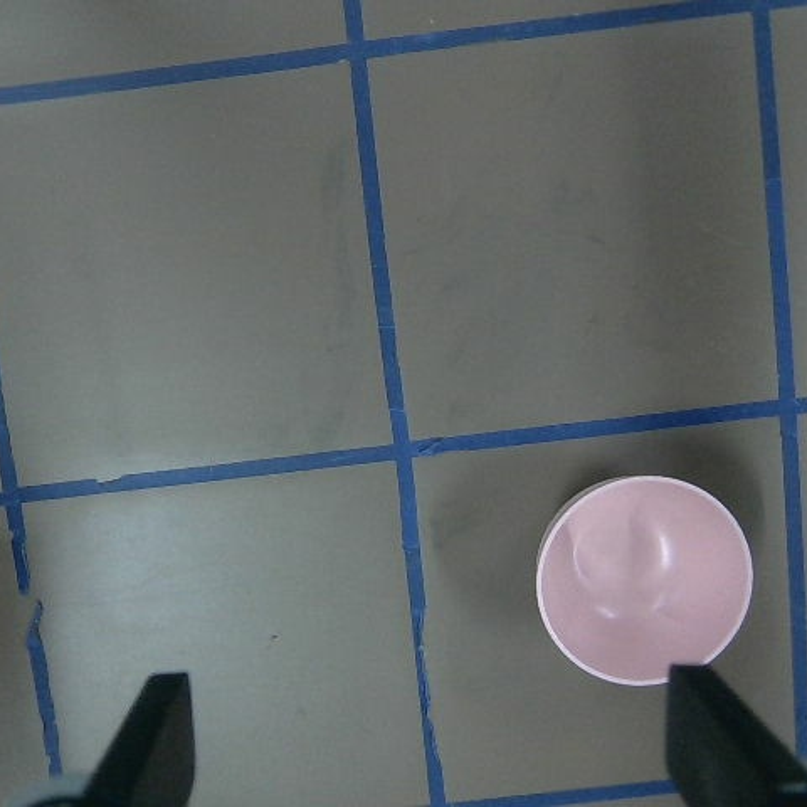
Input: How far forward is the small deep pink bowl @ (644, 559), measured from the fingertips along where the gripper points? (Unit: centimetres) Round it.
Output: about 31 centimetres
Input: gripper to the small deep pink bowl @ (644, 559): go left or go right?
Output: right
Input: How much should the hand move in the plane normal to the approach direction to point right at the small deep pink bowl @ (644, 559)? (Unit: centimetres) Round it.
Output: right: 16 centimetres, down: 7 centimetres
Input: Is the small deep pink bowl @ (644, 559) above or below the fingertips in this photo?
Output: above
